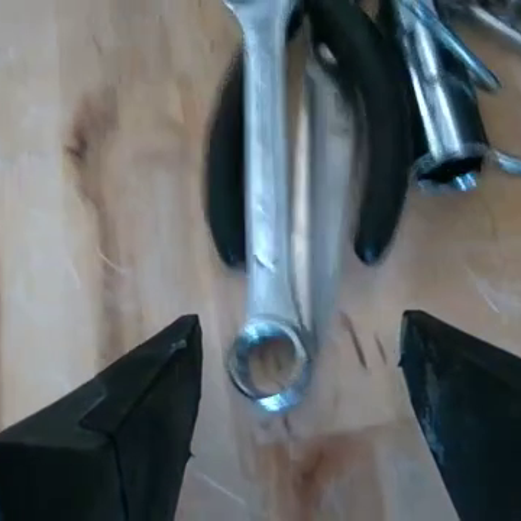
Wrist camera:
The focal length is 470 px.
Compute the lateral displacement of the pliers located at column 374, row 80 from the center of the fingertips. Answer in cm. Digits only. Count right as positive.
2
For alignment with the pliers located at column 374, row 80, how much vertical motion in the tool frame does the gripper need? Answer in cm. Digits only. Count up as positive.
6
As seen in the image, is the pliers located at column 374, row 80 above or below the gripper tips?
above
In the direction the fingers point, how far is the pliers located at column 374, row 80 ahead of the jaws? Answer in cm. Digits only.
3
